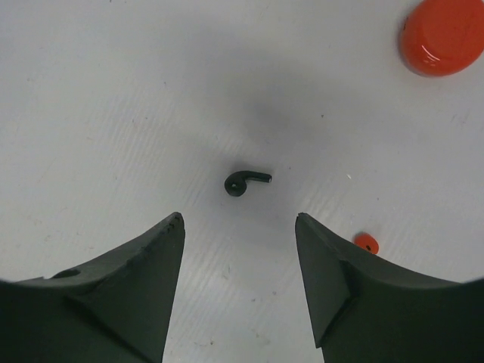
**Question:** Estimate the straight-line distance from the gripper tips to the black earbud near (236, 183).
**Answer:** 56 millimetres.

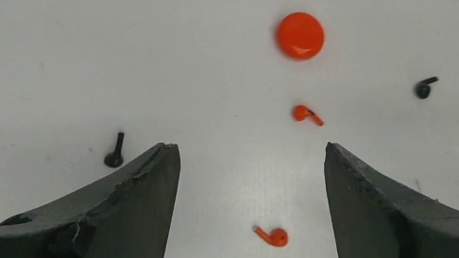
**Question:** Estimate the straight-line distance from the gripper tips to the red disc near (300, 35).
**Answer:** 241 millimetres.

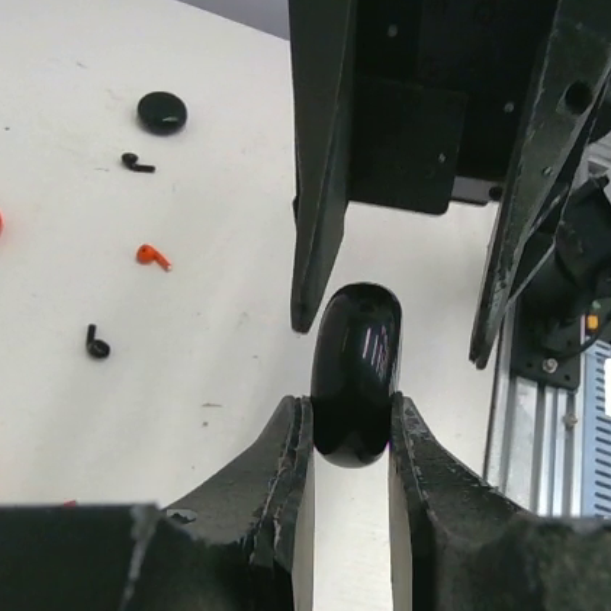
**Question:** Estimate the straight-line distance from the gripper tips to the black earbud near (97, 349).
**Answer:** 361 millimetres.

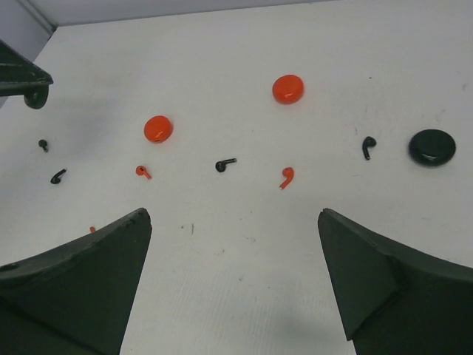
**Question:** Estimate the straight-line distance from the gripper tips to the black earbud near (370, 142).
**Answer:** 296 millimetres.

